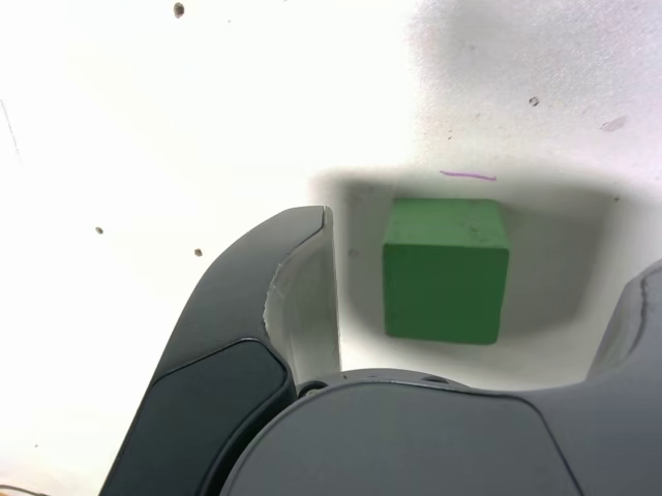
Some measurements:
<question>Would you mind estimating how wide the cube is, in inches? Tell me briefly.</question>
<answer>The estimated width of the cube is 1.6 inches.</answer>
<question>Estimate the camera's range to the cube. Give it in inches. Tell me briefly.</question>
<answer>The distance between the lens and the cube is 5.4 inches.</answer>
